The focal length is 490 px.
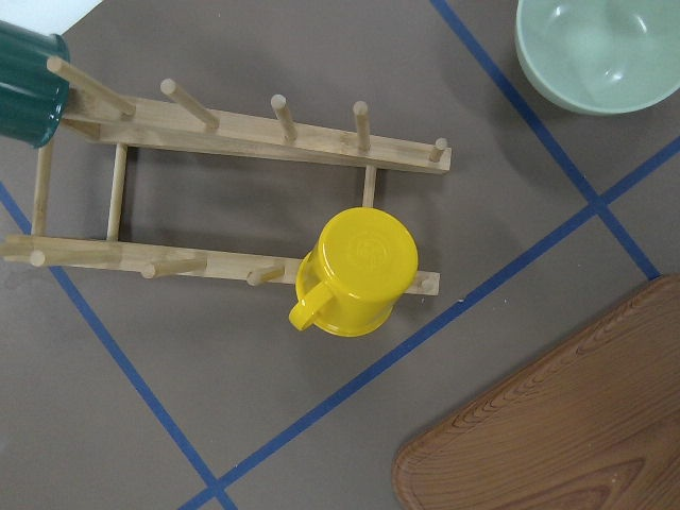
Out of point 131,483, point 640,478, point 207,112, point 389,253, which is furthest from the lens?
point 131,483

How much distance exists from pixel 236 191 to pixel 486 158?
213 millimetres

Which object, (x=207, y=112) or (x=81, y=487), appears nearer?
(x=207, y=112)

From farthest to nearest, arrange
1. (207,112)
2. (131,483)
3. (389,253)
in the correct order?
(131,483)
(207,112)
(389,253)

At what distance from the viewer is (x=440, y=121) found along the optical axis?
413 millimetres

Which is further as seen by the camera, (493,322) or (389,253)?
(493,322)

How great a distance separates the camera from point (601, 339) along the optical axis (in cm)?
39.2

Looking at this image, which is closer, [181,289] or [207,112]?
[207,112]

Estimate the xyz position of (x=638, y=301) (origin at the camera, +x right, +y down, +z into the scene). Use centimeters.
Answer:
(23.8, 3.5, 39.3)

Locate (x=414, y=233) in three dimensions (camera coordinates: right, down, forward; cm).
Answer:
(6.3, -2.0, 41.5)

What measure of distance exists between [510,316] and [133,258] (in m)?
0.299

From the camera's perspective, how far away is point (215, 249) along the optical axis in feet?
1.395

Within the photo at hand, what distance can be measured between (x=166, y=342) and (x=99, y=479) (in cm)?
13.7

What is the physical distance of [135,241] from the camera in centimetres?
42.9

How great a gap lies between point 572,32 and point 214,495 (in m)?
0.488

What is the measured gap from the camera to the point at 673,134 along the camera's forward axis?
1.314 ft

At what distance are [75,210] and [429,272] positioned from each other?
12.24 inches

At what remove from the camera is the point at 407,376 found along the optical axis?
0.416m

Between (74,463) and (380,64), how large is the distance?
1.438 ft

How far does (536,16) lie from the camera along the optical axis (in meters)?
0.383

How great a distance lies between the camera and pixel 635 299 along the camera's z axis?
0.395m

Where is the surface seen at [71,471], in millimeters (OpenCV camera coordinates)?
(-238, 190, 435)

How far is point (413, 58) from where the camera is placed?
41.4cm
